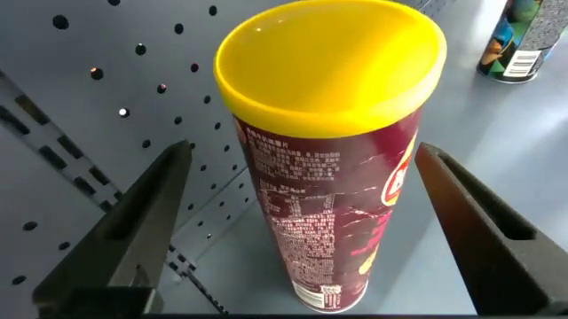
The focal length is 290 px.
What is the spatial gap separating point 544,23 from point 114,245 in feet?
1.423

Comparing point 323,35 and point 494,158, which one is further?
point 494,158

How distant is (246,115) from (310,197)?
38mm

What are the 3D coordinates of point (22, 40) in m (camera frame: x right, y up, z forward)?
(-0.116, 0.055, 0.130)

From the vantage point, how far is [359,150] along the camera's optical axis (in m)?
0.083

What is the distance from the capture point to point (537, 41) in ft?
1.069

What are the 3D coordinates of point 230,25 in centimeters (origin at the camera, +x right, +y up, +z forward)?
(-3.8, 9.9, 20.7)

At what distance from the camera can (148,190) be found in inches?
3.72

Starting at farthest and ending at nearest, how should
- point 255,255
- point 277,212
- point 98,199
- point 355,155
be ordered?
point 255,255, point 98,199, point 277,212, point 355,155

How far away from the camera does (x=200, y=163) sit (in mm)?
236

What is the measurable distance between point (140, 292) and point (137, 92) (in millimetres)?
147

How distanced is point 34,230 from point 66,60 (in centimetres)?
9.9

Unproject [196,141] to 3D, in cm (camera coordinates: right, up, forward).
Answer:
(-6.7, 1.8, 22.6)

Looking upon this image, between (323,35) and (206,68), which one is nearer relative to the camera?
(323,35)

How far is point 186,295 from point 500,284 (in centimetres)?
24.2

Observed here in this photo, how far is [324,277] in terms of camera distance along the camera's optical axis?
16.2 cm

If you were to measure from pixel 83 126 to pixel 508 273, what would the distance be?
0.644 ft

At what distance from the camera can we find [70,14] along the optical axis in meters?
0.139

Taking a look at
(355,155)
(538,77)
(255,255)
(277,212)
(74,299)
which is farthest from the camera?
(538,77)

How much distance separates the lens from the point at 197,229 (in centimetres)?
25.9

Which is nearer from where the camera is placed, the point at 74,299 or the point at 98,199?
the point at 74,299

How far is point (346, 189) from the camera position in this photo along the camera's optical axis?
98 mm

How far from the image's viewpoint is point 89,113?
16.2 cm
